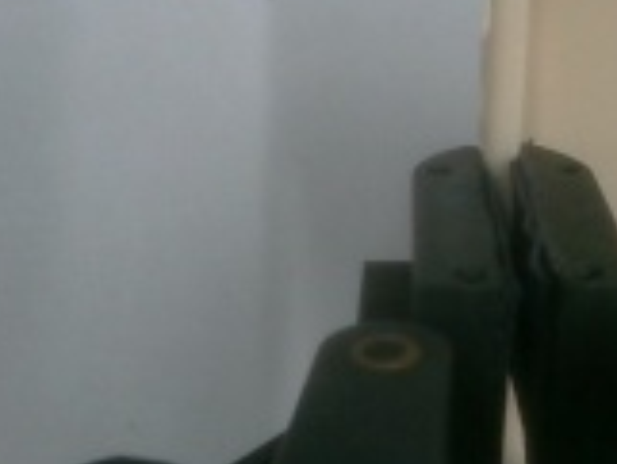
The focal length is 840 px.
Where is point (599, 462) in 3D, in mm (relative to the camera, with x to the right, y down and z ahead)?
(26, 20, 73)

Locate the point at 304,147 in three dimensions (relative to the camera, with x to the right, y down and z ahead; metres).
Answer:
(0.000, -0.016, 0.159)

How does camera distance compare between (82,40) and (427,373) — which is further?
(82,40)

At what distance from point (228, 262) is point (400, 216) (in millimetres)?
33

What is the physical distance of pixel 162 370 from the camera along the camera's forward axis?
15.3 cm

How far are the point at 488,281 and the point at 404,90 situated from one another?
0.095 meters

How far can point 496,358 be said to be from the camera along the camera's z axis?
7.3 centimetres

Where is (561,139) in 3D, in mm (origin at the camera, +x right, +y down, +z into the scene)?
(29, -10, 92)

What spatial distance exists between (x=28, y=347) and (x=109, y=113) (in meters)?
0.043

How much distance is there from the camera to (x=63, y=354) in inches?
5.95

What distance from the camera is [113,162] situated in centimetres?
15.4

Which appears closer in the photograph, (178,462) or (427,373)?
(427,373)

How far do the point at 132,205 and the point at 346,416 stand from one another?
99mm

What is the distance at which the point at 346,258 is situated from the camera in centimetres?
15.8

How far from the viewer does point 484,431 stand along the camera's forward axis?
0.073 metres

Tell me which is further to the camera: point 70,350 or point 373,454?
point 70,350

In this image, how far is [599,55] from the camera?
88mm

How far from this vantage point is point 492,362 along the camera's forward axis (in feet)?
0.239

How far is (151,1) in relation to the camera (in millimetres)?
158
